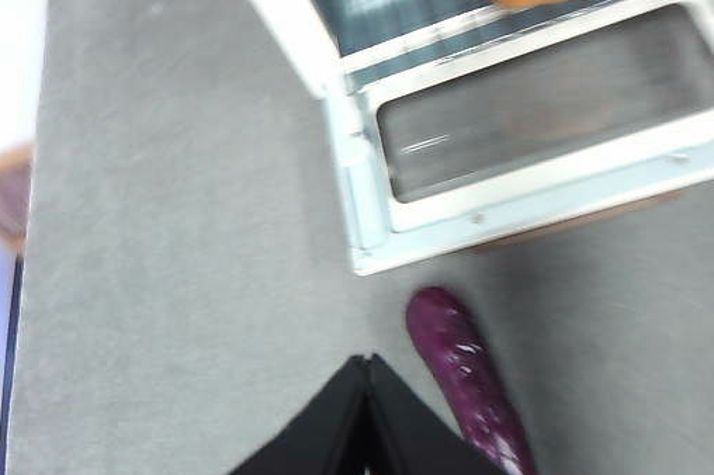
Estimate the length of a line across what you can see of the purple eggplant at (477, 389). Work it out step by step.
True size ~ 3.6 cm
Endpoints: (448, 403), (501, 378)
Apparent size = sqrt((501 - 448)**2 + (403 - 378)**2) = 59 px
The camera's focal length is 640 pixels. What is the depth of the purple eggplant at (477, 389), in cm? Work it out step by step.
Depth = focal length * true size / apparent size = 640 * 3.6 / 59 = 39.1 cm
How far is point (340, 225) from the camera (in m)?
0.49
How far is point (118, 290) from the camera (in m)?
0.53
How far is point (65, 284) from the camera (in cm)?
55.3
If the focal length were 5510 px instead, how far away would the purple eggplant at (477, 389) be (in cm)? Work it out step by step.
Depth = focal length * true size / apparent size = 5510 * 3.6 / 59 = 336.2 cm
